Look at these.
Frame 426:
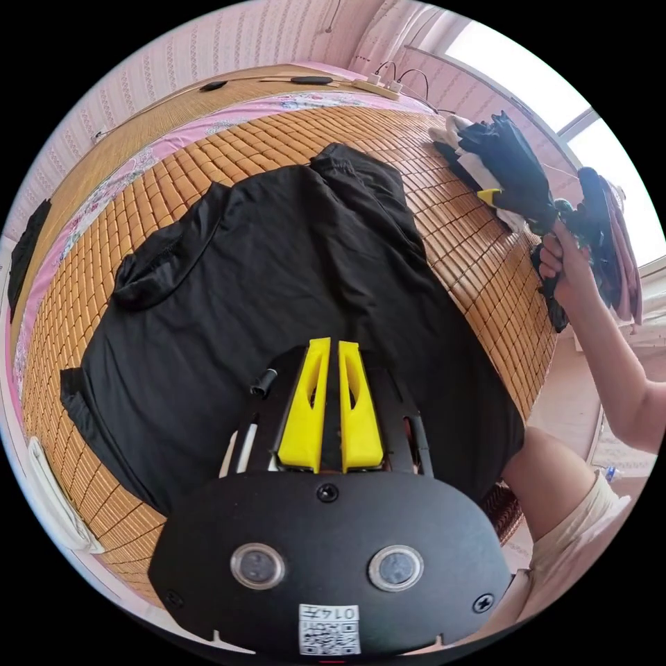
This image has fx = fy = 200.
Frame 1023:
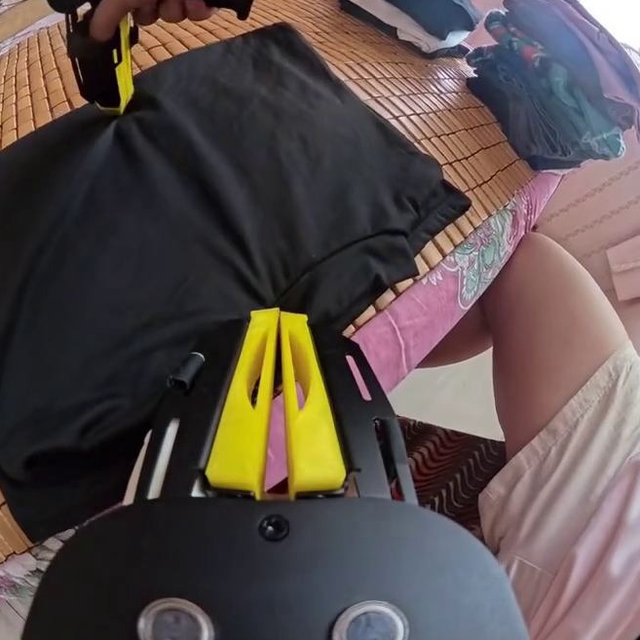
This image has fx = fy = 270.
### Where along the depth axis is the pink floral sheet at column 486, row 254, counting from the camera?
333 mm

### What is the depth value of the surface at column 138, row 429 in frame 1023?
160 mm

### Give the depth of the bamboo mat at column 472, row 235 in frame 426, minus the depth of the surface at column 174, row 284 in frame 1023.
104 mm

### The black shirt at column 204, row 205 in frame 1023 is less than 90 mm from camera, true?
no

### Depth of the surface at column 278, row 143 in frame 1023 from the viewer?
235 mm

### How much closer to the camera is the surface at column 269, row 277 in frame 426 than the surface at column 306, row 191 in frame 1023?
34 mm

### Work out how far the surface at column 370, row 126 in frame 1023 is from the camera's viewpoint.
274 mm

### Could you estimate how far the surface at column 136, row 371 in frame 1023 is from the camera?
168 mm

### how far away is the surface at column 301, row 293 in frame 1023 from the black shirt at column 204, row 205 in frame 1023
112 mm

